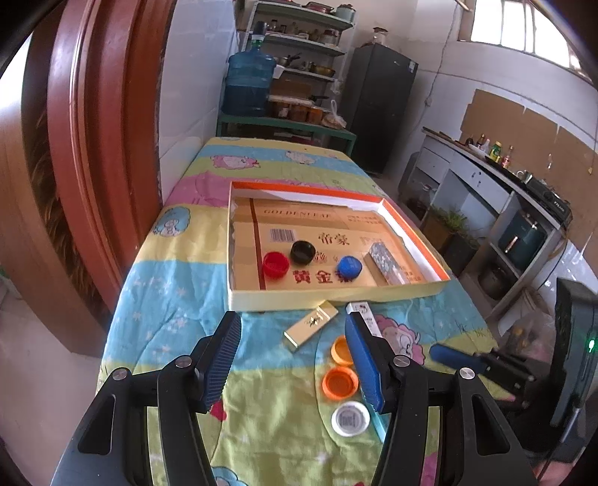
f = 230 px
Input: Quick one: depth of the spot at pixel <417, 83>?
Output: 1.75 metres.
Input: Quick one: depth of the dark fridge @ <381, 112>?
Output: 1.95 metres.
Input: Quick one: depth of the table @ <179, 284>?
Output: 0.22 metres.
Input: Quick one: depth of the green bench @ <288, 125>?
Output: 1.14 metres.
